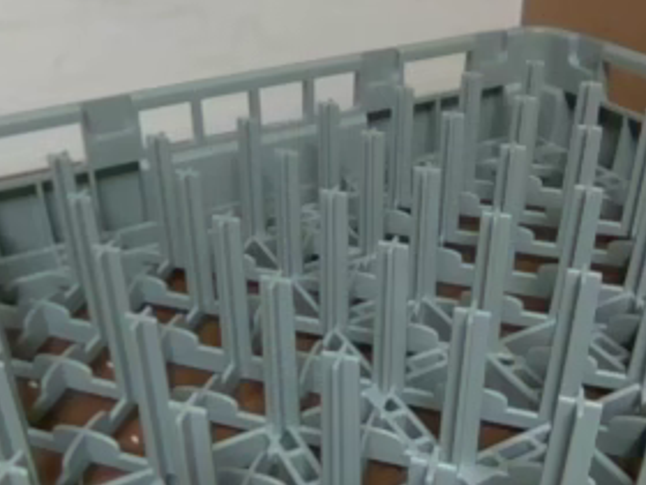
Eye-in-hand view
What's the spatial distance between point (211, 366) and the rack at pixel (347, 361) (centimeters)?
approximately 14.1 cm
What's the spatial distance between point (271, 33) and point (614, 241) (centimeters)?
approximately 32.3 cm
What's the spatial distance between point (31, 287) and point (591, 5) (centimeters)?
approximately 48.7 cm
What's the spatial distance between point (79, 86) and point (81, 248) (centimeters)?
approximately 23.1 cm
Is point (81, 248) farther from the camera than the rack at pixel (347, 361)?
yes
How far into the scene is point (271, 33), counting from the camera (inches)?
approximately 24.5 in
